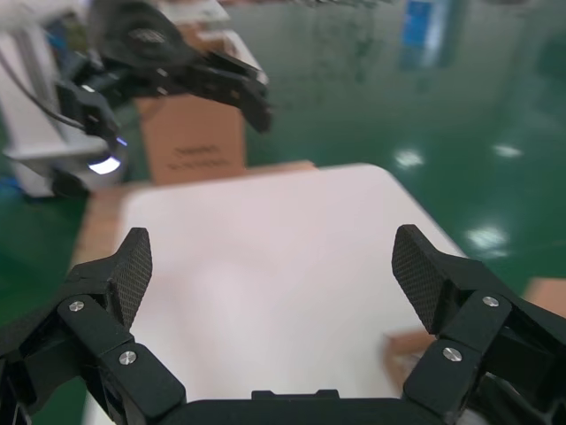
Q1. For this image, is the camera closer to pixel x=521, y=320 or not, when compared with pixel x=17, y=353? Write 1 for yes and 0 for no.
A1. 0

Q2. Distance from pixel x=521, y=320 to pixel x=53, y=367? Answer in a sentence.
A2. From pixel x=53, y=367 to pixel x=521, y=320 it is 11.9 cm.

Q3. Guess how far pixel x=556, y=363 is from the lens. Answer in a sentence.
A3. The camera sees pixel x=556, y=363 at a depth of 9.4 cm.

Q4. Work out how far pixel x=53, y=367 is from the camera's viewpoint. Answer in a sentence.
A4. The camera is separated from pixel x=53, y=367 by 9.1 cm.

Q5. What's the straight distance from pixel x=556, y=363 over to pixel x=17, y=353? Answer in a sentence.
A5. The vector from pixel x=556, y=363 to pixel x=17, y=353 has a length of 12.4 cm.

